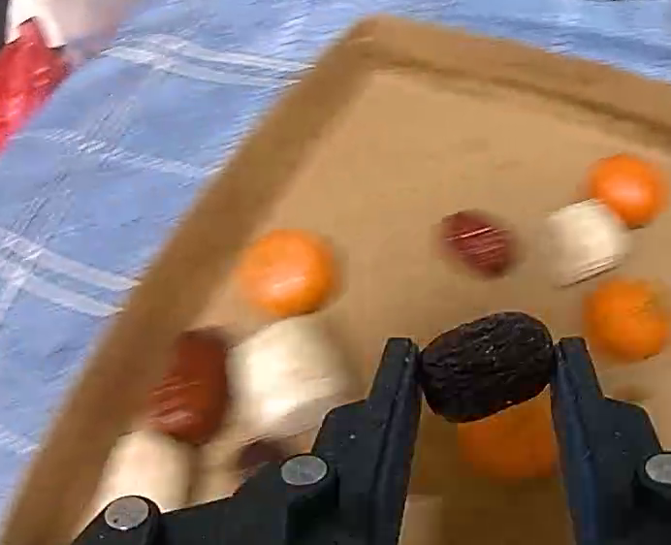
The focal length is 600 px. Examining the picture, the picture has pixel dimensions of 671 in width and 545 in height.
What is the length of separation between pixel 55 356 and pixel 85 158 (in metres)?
0.114

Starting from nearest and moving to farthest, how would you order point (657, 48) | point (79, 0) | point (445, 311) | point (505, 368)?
point (505, 368)
point (445, 311)
point (657, 48)
point (79, 0)

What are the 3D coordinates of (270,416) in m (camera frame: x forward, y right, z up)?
(0.190, -0.023, -0.047)

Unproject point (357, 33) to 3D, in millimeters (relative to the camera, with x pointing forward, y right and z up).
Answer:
(288, 8, 121)

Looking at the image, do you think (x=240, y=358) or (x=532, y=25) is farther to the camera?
(x=532, y=25)

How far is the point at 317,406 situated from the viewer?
0.634 feet

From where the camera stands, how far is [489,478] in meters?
0.191

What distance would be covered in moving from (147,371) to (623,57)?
0.291 metres

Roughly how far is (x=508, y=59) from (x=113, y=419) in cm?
23.9

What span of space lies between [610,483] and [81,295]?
0.242 meters

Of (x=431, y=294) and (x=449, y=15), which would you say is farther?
(x=449, y=15)

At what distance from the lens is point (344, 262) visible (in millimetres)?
248

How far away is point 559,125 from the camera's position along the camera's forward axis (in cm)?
27.7

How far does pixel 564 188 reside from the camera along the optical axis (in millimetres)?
255

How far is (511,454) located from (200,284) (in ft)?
0.453

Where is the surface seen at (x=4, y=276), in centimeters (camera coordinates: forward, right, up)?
(26.5, -16.7, -0.7)

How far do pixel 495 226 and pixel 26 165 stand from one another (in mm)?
255

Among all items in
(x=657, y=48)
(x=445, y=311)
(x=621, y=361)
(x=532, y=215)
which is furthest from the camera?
(x=657, y=48)

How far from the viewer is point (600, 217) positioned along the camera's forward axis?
211 mm

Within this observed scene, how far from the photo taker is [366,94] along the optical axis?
1.010 ft

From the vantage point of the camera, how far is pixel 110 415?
0.210 m

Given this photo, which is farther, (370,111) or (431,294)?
(370,111)

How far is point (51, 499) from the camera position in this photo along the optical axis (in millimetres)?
187
